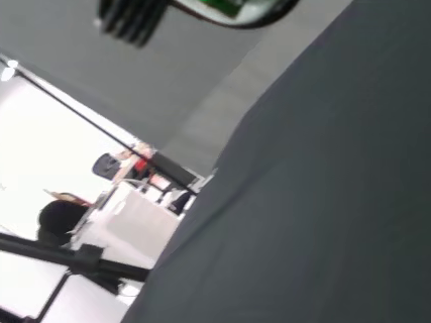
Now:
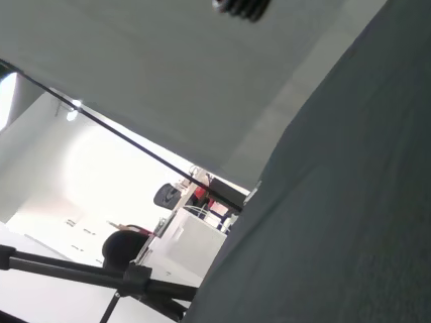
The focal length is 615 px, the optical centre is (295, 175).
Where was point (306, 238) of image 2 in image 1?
[272, 237]
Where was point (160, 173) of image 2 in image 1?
[99, 141]
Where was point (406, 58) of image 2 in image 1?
[372, 72]
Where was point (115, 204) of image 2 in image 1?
[50, 170]
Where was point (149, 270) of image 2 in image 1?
[101, 250]
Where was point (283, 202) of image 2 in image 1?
[244, 195]
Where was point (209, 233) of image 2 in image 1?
[152, 209]
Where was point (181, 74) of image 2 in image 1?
[132, 46]
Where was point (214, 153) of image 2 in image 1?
[161, 129]
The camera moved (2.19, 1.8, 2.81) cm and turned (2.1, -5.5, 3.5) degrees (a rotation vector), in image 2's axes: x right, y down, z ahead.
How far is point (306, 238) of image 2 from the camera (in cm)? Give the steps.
Same point in image 1: (272, 237)
Lens distortion: small
Without the rotation = (272, 237) rotated by (-2.1, 5.5, -3.5) degrees = (336, 259)
Shift in x = 336 - 306 = 30 px
Pixels from centre = 336 - 295 = 41 px
Depth = (focal length * move right - pixels from centre * move ahead) / shift = (615 * 2.19 - 41 * 2.81) / 30 = (1346.85 - 115.21) / 30 = 1231.64 / 30 = 41.1 cm
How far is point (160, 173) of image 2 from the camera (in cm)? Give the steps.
Same point in image 1: (99, 141)
Lens distortion: small
Without the rotation = (99, 141) rotated by (-2.1, 5.5, -3.5) degrees = (161, 174)
Shift in x = 161 - 160 = 1 px, too small to triangulate
Depth ≈ 752.2 cm
